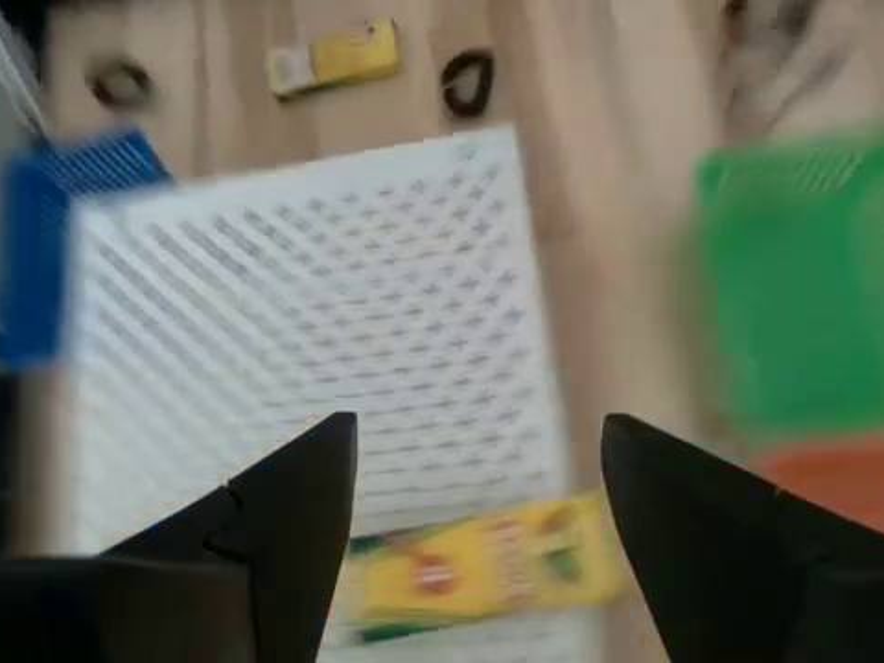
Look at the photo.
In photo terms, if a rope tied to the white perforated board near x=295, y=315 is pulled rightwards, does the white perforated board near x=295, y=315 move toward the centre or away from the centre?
Toward the centre.

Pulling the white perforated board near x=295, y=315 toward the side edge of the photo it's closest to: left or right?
Left.

